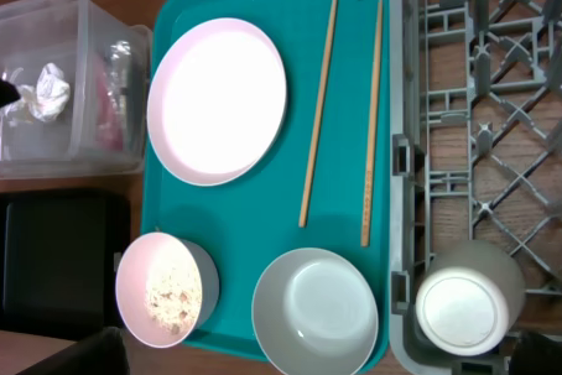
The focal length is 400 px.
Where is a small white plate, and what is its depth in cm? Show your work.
Location: (217, 98)
Opposite edges: (216, 19), (216, 183)
Apparent span = 183 - 19 = 164 px
Physical span ≈ 18.2 cm
Depth = focal length × physical span / apparent span = 400 × 18.2 / 164 = 44.4 cm
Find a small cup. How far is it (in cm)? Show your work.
Location: (471, 296)
Opposite edges: (428, 272), (511, 324)
Apparent span = √((511 - 428)² + (324 - 272)²) = 98 px
Physical span ≈ 5.6 cm
Depth = focal length × physical span / apparent span = 400 × 5.6 / 98 = 22.9 cm
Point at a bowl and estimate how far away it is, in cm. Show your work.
Location: (313, 303)
Opposite edges: (253, 316), (376, 316)
Apparent span = 376 - 253 = 123 px
Physical span ≈ 11.4 cm
Depth = focal length × physical span / apparent span = 400 × 11.4 / 123 = 37.1 cm
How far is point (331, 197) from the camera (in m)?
0.400
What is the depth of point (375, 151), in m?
0.383
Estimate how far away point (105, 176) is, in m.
0.525
